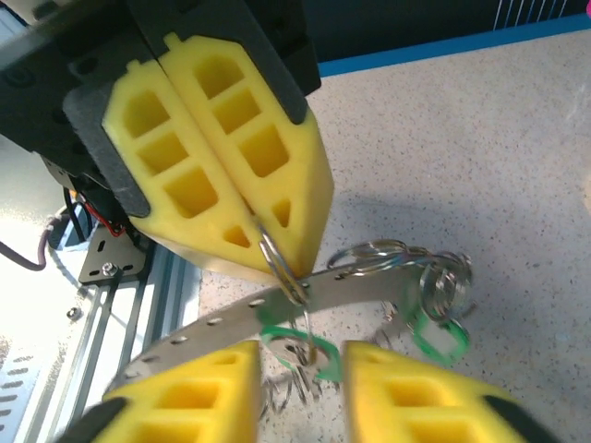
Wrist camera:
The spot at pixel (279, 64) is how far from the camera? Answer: 90mm
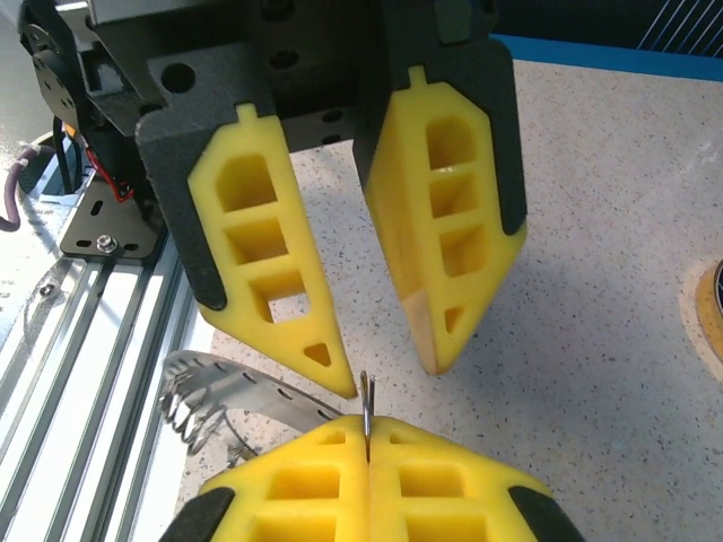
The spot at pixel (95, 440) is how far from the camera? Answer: 267mm
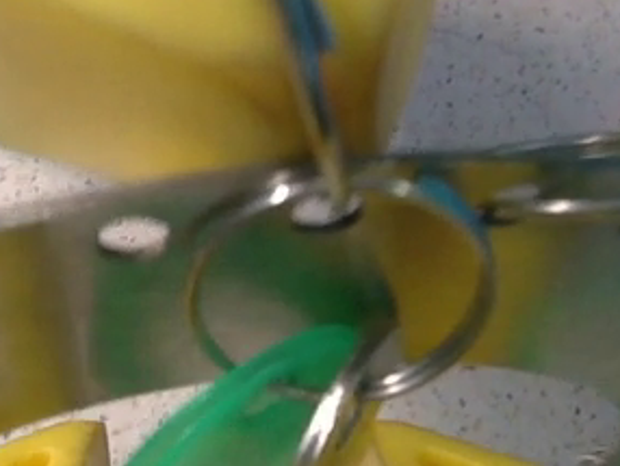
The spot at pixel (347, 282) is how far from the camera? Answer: 86mm
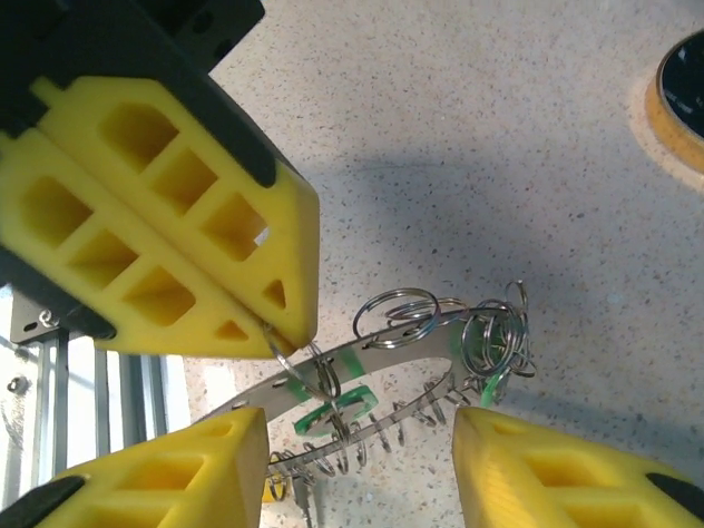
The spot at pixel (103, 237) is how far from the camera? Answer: 81mm
